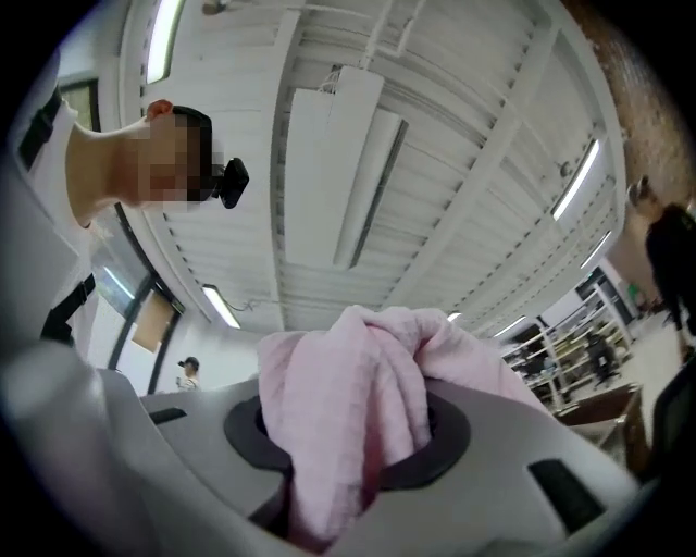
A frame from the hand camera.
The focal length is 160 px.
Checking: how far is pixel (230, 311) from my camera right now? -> Maybe 2.16 m.
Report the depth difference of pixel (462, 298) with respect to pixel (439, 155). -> Pixel (462, 298) is farther by 1.92 m.
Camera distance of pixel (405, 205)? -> Looks like 1.60 m.
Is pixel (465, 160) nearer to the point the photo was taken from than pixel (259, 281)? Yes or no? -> yes
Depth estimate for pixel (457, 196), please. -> 1.47 m.
